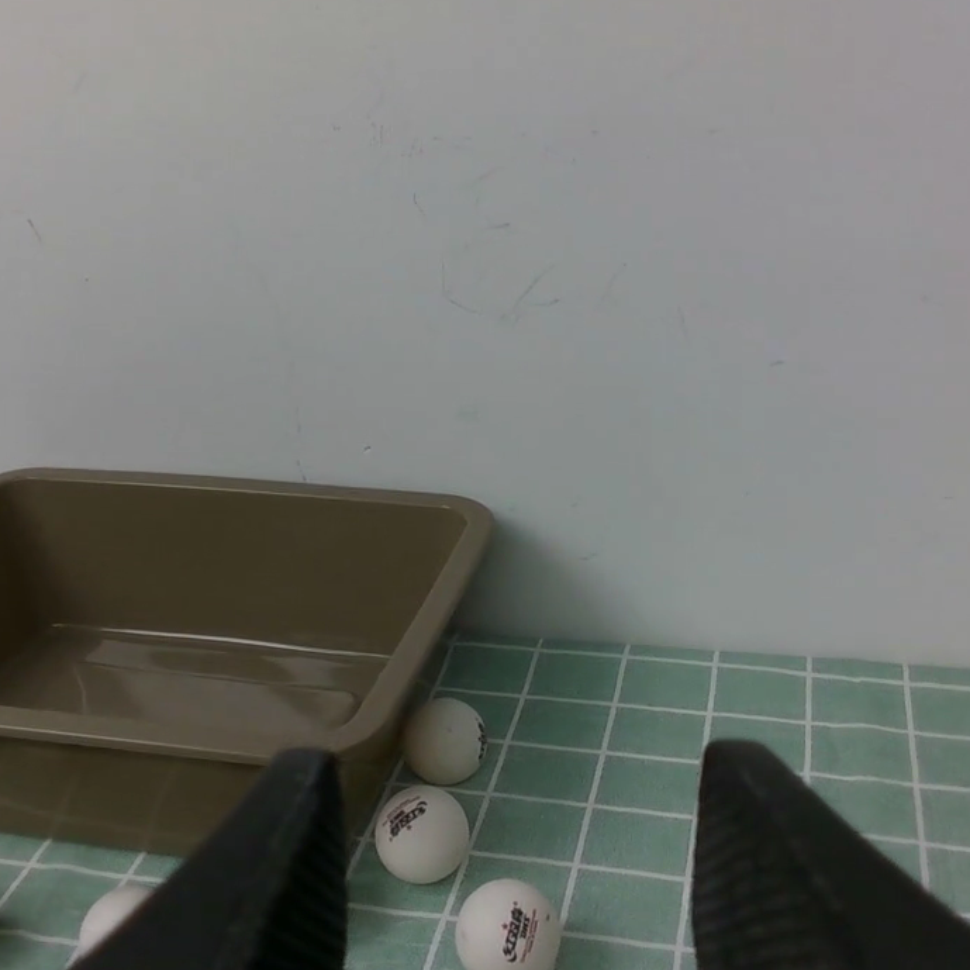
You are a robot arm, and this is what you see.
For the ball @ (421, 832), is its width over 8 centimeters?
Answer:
no
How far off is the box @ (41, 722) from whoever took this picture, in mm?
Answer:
That's 526 millimeters.
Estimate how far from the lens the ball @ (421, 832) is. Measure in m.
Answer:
Depth: 0.533 meters.
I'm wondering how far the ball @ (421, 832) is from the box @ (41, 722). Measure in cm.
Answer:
About 16.3 centimeters.
